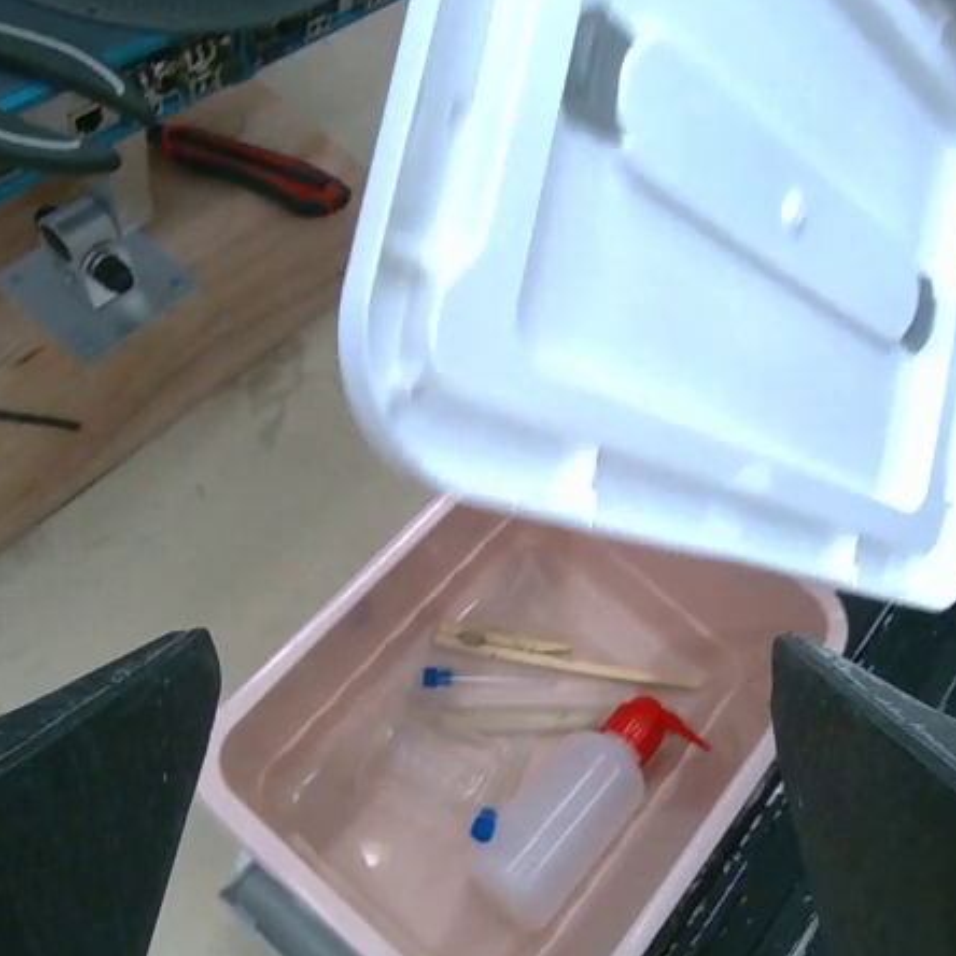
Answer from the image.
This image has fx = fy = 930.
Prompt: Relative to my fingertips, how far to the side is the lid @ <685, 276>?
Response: 5.0 cm to the right.

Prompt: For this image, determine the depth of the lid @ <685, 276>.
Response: 26.5 cm.

